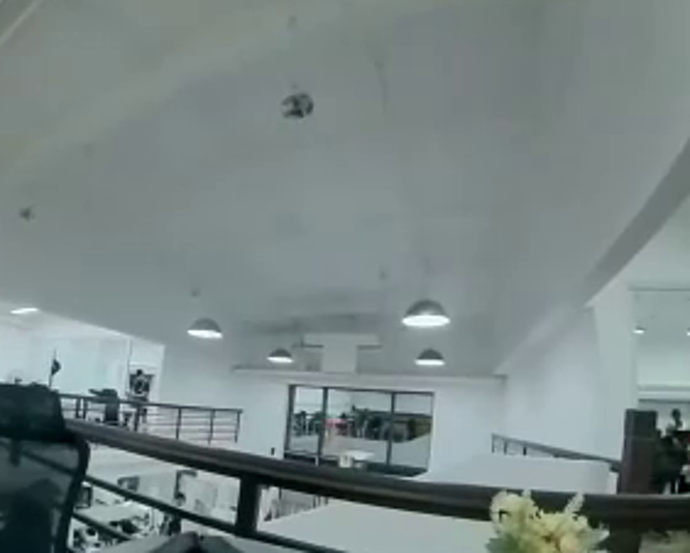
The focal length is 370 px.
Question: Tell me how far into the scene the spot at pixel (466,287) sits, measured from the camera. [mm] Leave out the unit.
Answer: 5292

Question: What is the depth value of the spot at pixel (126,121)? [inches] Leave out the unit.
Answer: 106.8

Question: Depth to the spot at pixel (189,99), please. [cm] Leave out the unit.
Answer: 269.1

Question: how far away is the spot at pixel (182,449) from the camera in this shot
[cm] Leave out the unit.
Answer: 98.5

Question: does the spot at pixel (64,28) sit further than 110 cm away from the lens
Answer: Yes

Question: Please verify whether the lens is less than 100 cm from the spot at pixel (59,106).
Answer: No

